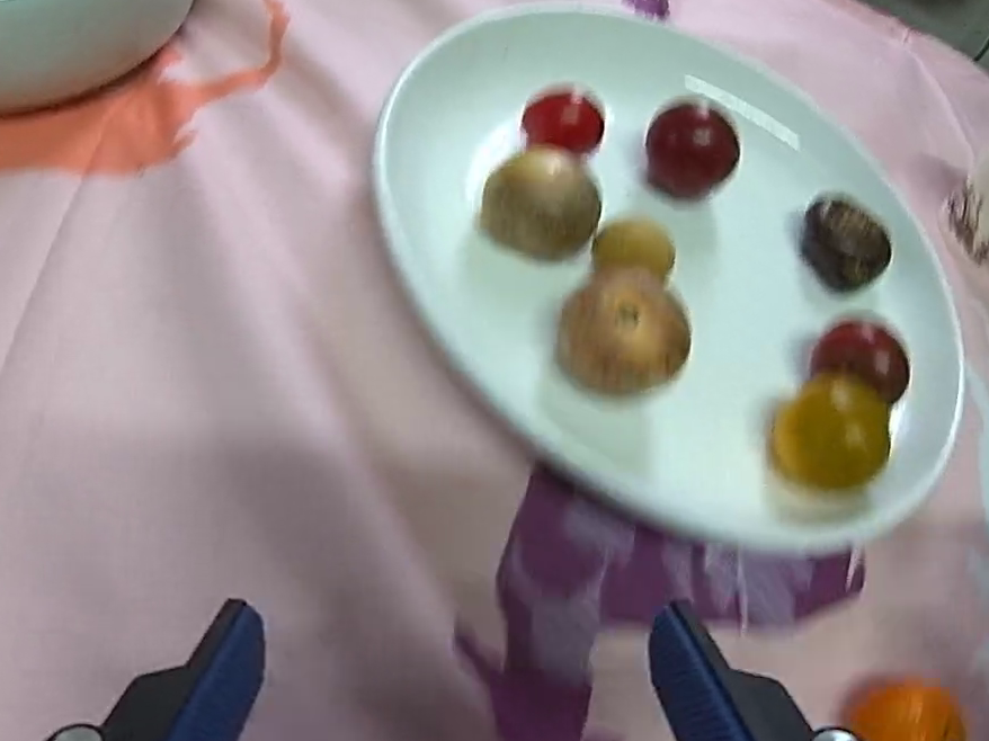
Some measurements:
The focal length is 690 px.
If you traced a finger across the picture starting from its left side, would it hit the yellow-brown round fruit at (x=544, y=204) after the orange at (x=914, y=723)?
no
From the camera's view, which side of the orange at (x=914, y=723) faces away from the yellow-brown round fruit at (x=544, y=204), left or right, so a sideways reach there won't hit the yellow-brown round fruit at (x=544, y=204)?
right
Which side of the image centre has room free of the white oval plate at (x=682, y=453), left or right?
left
